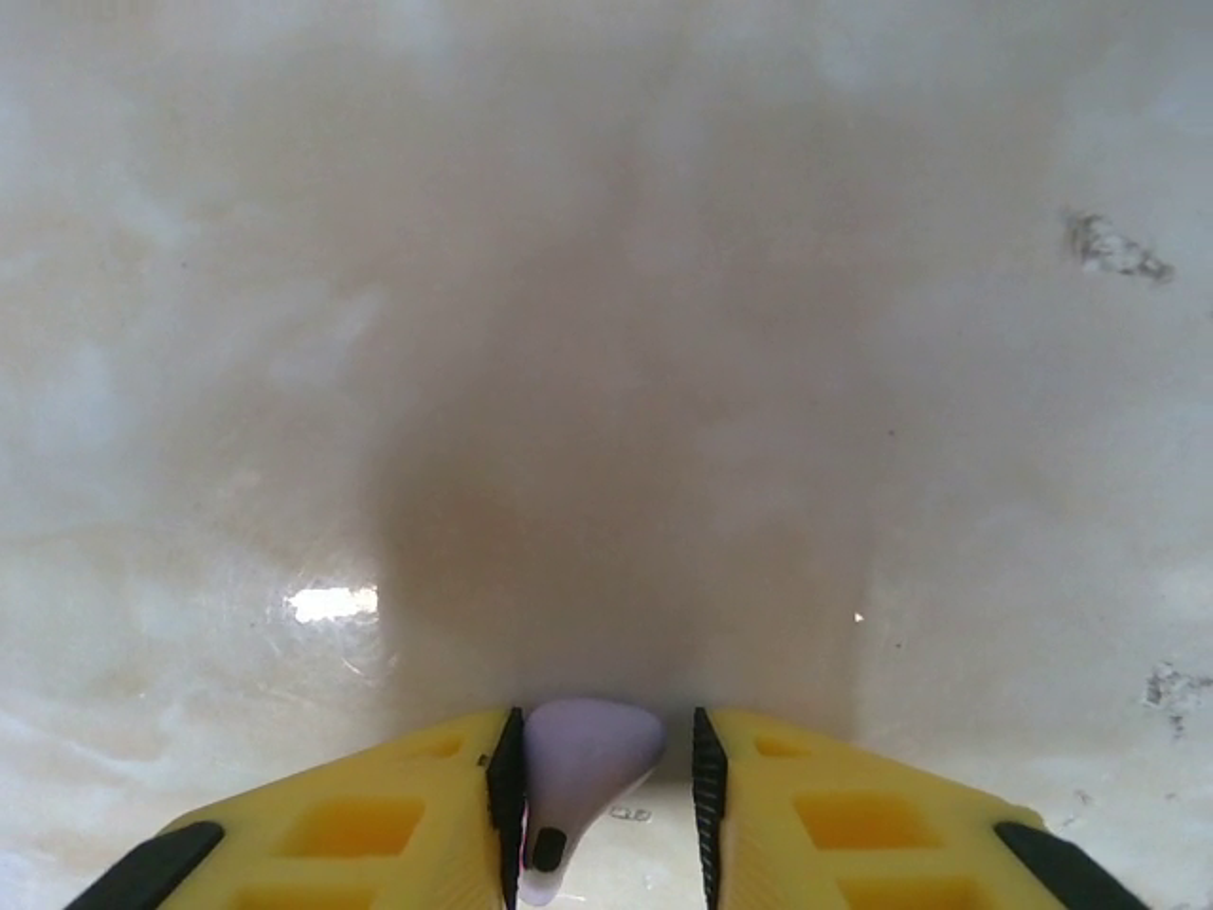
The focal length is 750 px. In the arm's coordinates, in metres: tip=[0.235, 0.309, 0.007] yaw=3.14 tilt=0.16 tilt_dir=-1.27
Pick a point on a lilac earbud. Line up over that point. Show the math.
Lilac earbud: pixel (592, 749)
Where the gripper would land: (611, 744)
Error right in the image ≈ -0.002 m
Error up in the image ≈ 0.004 m
Image right, in the arm's axes = (cos(yaw), sin(yaw)) = (cos(3.14), sin(3.14)) = (-1.000, 0.002)
Image up, in the arm's axes = (-sin(yaw), cos(yaw)) = (-0.002, -1.000)
Move = error right × image right + error up × image up = -0.002 × (-1.000, 0.002) + 0.004 × (-0.002, -1.000) = (0.002, -0.004) m
Goal = tip + move = (0.235, 0.309) + (0.002, -0.004) = (0.237, 0.305) m
Distance to move = √(0.002² + (-0.004)²) = 0.004 m
Lined up to begin with (within 0.02 m)? 0.004 < 0.02, so yes
